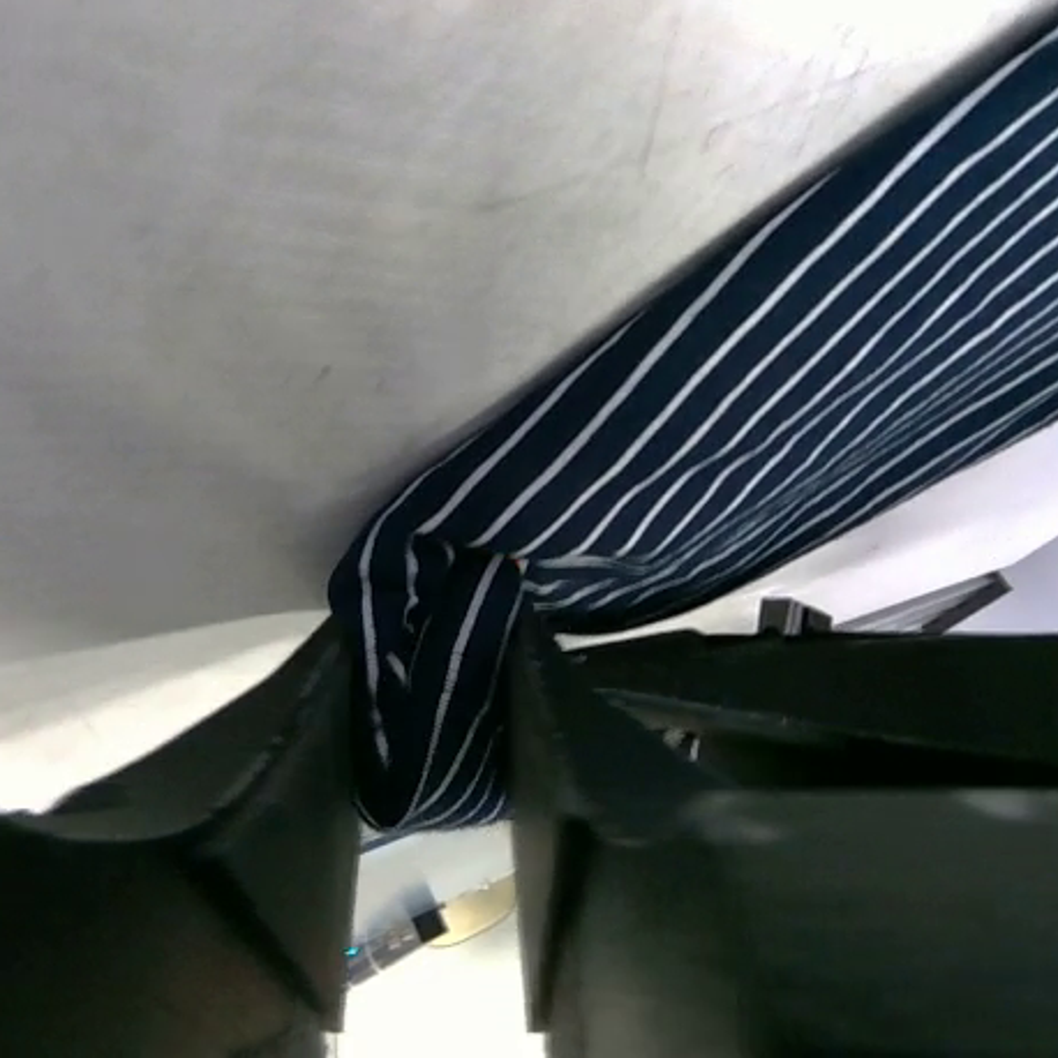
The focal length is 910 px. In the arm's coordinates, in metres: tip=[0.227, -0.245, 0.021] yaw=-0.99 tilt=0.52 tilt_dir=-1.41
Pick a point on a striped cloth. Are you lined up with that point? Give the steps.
Striped cloth: at (1003, 262)
Spot straight below the gripper: (415, 566)
Gap right in the picture ≈ 0.093 m
Gap up in the picture ≈ 0.038 m
Picture right, in the arm's axes = (cos(yaw), sin(yaw)) = (cos(-0.99), sin(-0.99)) = (0.549, -0.836)
Picture up, in the arm's axes = (-sin(yaw), cos(yaw)) = (0.836, 0.549)
Move = gap right * picture right + gap up * picture up = 0.093 * (0.549, -0.836) + 0.038 * (0.836, 0.549) = (0.083, -0.057) m
Target = tip + move = (0.227, -0.245) + (0.083, -0.057) = (0.310, -0.302) m
Distance to move = sqrt(0.083^2 + (-0.057)^2) = 0.101 m
Lined up (within 0.02 m)? 0.101 >= 0.02, so no
